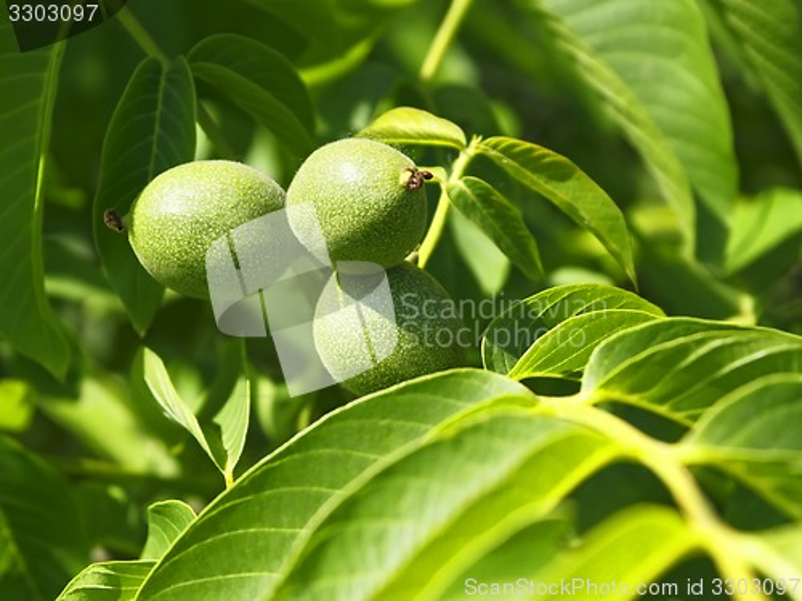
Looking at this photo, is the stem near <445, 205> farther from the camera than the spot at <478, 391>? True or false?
True
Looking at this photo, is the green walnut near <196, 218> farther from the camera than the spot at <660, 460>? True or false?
True
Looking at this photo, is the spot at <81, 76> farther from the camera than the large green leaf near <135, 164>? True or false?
True
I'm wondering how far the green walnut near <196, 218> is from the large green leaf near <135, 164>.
4.9 cm
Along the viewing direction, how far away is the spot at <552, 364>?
45.2 cm
